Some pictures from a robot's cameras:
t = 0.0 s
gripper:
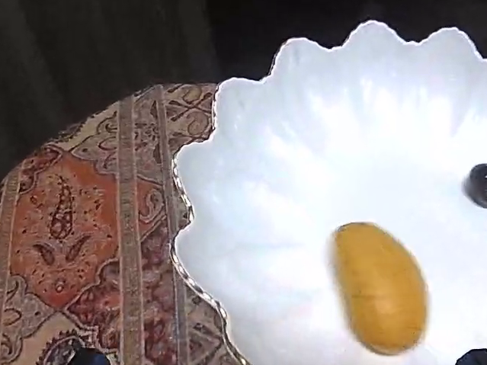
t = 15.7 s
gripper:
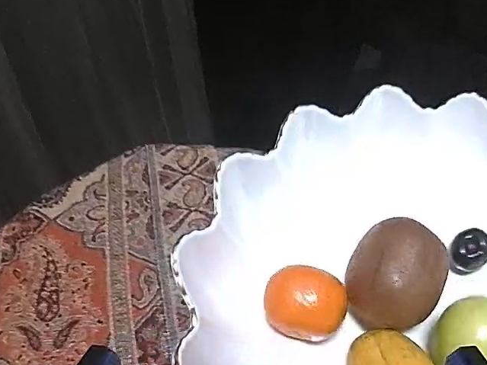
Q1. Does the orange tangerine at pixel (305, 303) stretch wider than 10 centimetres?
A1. No.

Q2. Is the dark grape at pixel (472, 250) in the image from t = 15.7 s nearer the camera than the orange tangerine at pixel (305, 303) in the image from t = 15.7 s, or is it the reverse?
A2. orange tangerine

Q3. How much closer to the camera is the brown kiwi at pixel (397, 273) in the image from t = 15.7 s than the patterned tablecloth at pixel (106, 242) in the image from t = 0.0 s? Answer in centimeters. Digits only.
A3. 7.0

